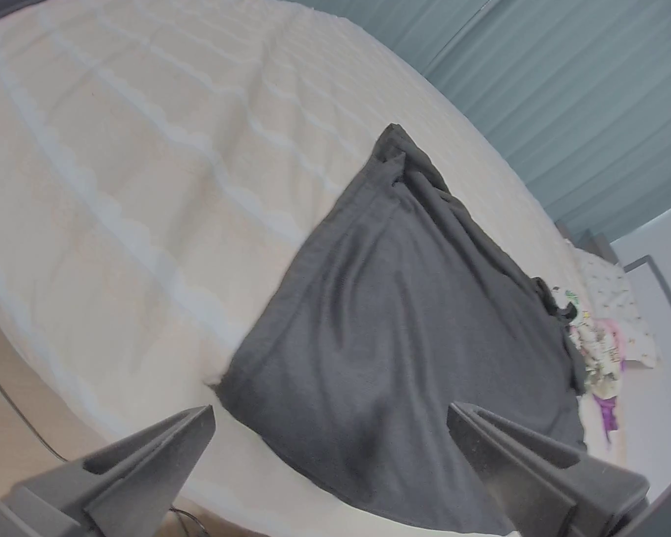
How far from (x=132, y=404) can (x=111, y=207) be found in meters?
0.105

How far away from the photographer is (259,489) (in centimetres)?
9.2

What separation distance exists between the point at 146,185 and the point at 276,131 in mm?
129

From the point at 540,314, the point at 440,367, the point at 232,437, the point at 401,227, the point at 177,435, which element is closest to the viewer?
the point at 177,435

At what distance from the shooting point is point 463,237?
0.967ft

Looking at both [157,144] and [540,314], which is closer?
[157,144]

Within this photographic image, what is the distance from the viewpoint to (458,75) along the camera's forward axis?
115.9 centimetres

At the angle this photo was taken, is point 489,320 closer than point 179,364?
No

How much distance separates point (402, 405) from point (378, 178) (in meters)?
0.209

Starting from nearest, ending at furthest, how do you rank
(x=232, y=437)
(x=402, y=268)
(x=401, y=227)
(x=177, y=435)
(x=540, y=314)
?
(x=177, y=435)
(x=232, y=437)
(x=402, y=268)
(x=401, y=227)
(x=540, y=314)

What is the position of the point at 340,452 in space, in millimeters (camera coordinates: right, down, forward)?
(3, 95, 113)

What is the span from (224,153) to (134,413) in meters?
0.173

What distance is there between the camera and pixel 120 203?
0.379ft

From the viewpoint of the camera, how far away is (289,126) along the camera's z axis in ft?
0.751

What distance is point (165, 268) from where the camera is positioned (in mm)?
117

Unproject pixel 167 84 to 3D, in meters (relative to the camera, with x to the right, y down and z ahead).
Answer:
(-0.148, -0.167, 0.173)

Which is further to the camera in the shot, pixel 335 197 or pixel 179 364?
pixel 335 197

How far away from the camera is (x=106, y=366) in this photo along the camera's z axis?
3.28 inches

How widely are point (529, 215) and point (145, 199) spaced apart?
99.0 centimetres

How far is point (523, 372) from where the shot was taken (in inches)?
9.90

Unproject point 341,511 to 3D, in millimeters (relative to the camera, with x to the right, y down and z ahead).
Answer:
(4, 129, 101)

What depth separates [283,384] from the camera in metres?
0.116

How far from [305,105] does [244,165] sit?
0.474 ft
